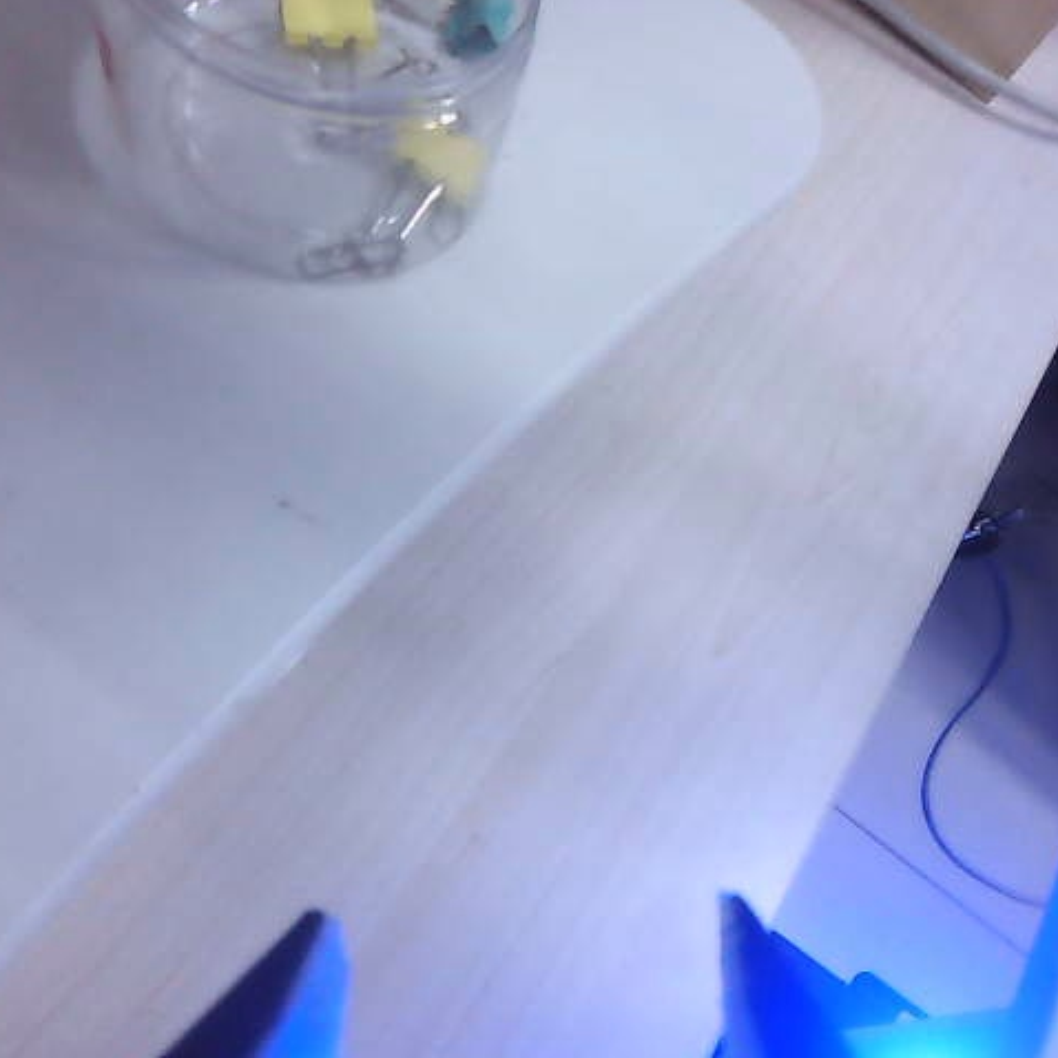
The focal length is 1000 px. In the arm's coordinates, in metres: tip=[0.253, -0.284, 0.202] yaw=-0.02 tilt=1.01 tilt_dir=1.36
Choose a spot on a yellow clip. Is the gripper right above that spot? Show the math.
Yellow clip: pixel (443, 156)
Going straight down, the gripper lands at: (367, 997)
Offset right in the image ~ -0.014 m (as if seen from straight overhead; perspective puts the point's pixel right of the landing spot)
Offset up in the image ~ 0.218 m
Image right, in the arm's axes = (cos(yaw), sin(yaw)) = (cos(-0.02), sin(-0.02)) = (1.000, -0.020)
Image up, in the arm's axes = (-sin(yaw), cos(yaw)) = (0.020, 1.000)
Move = offset right * image right + offset up * image up = -0.014 * (1.000, -0.020) + 0.218 * (0.020, 1.000) = (-0.010, 0.218) m
Goal = tip + move = (0.253, -0.284) + (-0.010, 0.218) = (0.243, -0.066) m
Distance to move = sqrt((-0.010)**2 + 0.218**2) = 0.218 m
Lined up (within 0.02 m)? 0.218 >= 0.02, so no
